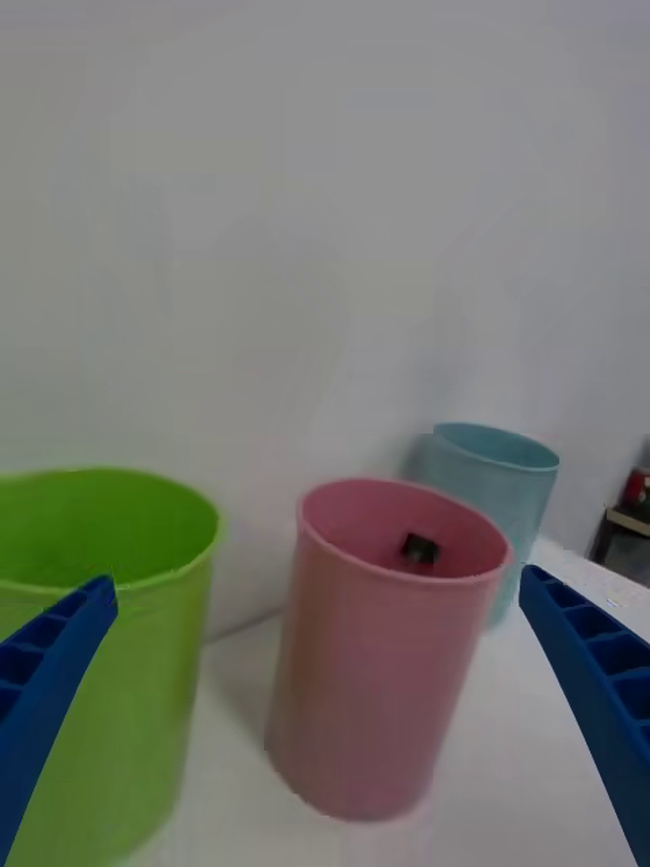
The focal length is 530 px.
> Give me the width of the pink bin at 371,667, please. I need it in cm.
14.1 centimetres
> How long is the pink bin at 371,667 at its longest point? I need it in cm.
27.1 centimetres
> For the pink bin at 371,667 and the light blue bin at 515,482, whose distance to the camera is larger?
The light blue bin
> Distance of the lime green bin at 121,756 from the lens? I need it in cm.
32.8 centimetres
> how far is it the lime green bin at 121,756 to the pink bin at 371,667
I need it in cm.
16.8 centimetres
